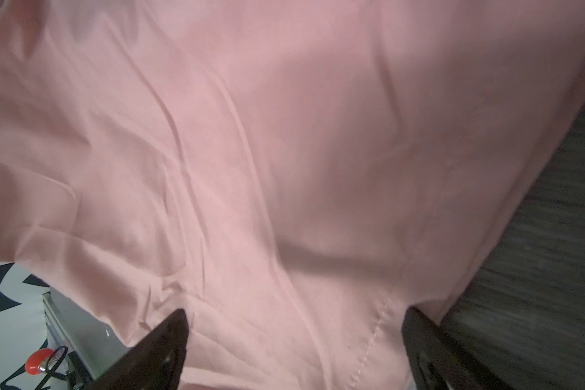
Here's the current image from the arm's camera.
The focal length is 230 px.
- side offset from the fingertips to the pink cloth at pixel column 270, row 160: 1.4cm left
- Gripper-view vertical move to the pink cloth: up
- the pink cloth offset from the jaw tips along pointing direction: 4.5cm
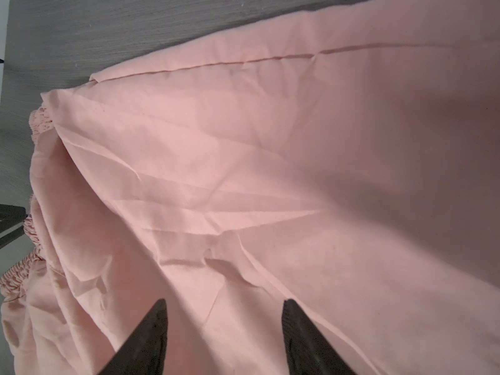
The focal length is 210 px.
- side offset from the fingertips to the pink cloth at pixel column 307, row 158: 6.0cm right
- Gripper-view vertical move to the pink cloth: up
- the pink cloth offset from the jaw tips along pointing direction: 8.7cm
